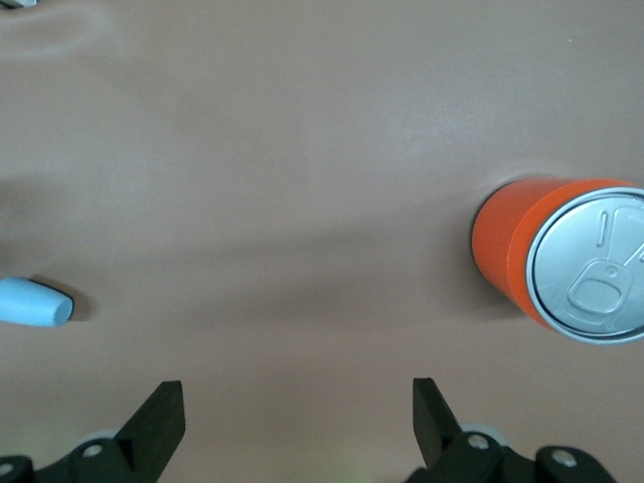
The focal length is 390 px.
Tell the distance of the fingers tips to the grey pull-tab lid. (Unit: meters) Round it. 0.36
